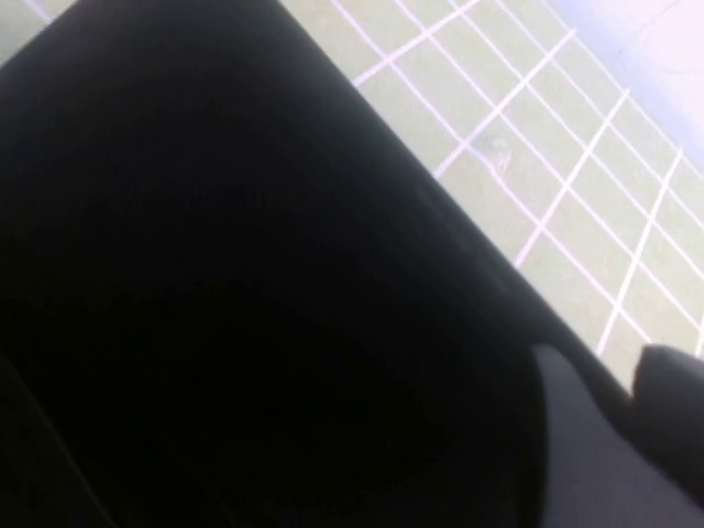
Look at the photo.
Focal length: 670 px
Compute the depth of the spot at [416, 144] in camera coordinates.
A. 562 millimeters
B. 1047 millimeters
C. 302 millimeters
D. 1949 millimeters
C.
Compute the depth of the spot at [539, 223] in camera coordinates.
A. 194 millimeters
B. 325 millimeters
B.
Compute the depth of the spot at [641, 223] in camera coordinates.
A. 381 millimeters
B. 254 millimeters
A.
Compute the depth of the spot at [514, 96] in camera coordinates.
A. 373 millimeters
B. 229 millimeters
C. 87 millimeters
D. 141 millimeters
A.
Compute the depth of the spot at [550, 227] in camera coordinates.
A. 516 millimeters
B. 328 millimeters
B.
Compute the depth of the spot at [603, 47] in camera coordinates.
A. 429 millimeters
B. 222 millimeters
A.
